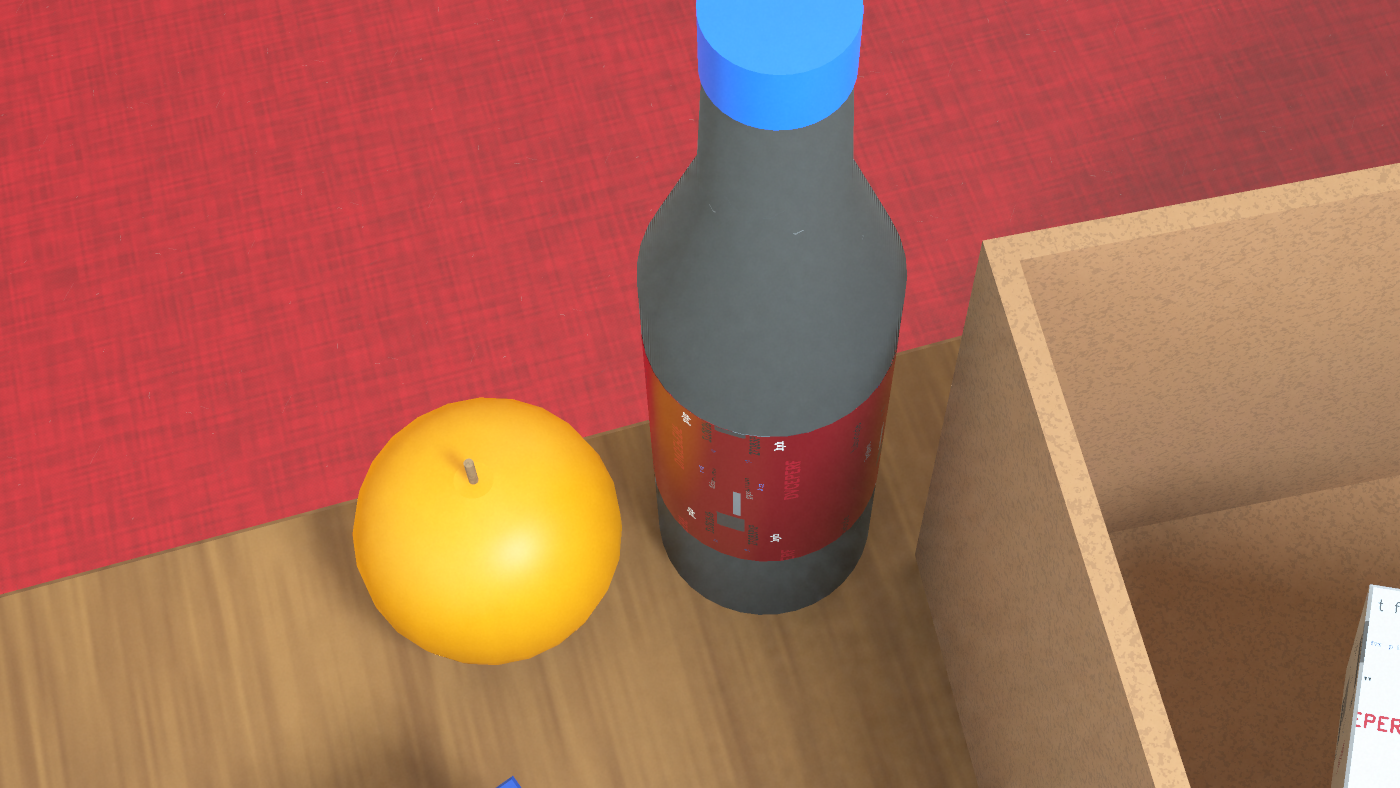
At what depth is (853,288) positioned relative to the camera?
0.406m

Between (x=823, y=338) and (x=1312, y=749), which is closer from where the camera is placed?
(x=823, y=338)

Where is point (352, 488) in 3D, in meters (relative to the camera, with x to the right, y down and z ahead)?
(-0.269, 0.073, 1.503)

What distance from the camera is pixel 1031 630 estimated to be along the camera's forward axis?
0.420 metres

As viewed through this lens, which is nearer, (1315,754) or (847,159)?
(847,159)

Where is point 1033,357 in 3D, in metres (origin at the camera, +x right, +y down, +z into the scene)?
(0.066, -0.007, 0.384)

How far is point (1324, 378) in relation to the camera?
48.0 cm

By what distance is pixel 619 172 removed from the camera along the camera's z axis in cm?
163.0

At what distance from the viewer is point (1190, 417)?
1.591ft

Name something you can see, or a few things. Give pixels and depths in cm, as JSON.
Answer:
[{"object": "bottle", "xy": [770, 314], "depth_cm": 40.3}]

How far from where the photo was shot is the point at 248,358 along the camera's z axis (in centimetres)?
155.6

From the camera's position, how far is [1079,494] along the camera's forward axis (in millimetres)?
371

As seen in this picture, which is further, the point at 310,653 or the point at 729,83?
the point at 310,653

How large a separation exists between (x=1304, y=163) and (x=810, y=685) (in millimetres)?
1220

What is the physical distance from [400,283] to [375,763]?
1.089m

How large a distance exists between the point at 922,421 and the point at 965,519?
102mm

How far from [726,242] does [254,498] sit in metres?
1.167

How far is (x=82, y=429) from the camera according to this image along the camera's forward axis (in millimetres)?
1530
